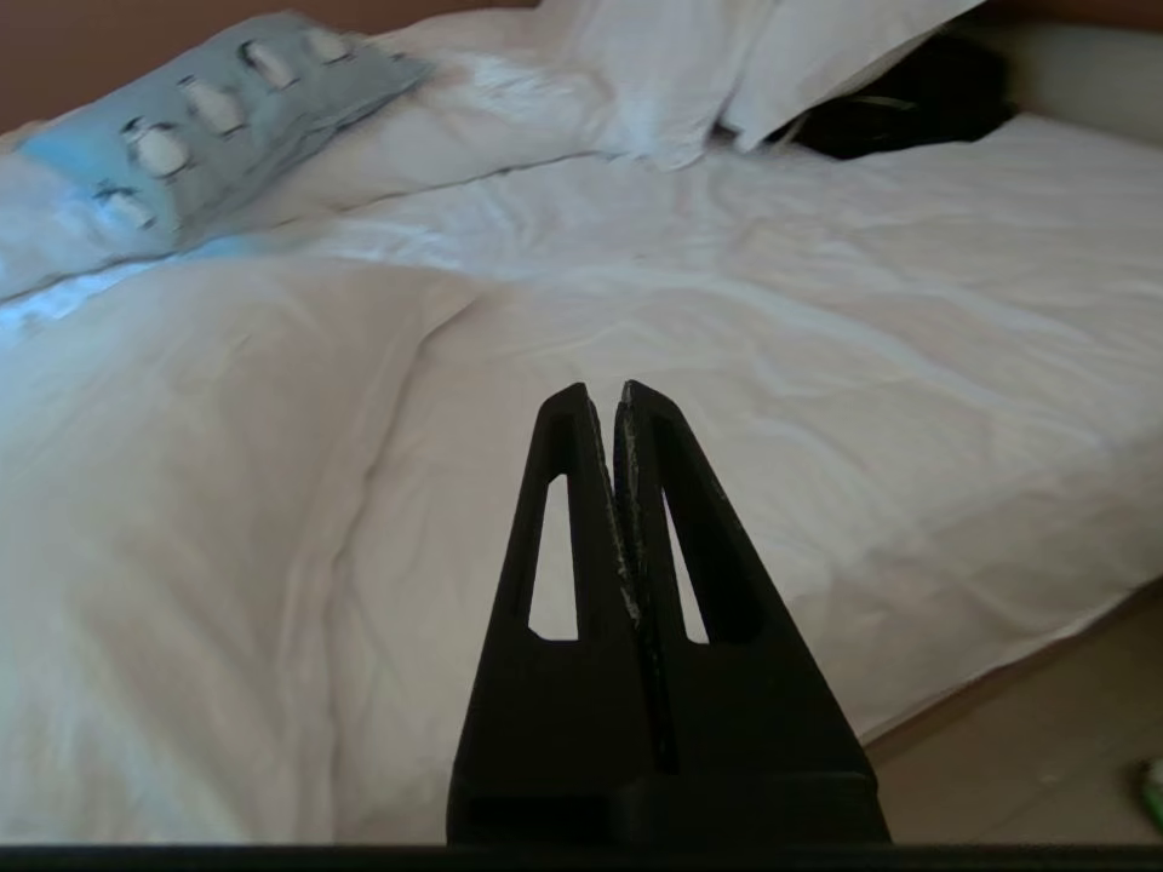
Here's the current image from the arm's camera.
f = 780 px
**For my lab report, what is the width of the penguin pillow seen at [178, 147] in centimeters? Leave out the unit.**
24.1

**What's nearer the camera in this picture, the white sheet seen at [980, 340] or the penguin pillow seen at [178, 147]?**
white sheet

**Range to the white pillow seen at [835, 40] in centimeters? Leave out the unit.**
120.4

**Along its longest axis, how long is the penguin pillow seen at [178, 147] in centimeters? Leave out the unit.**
51.5

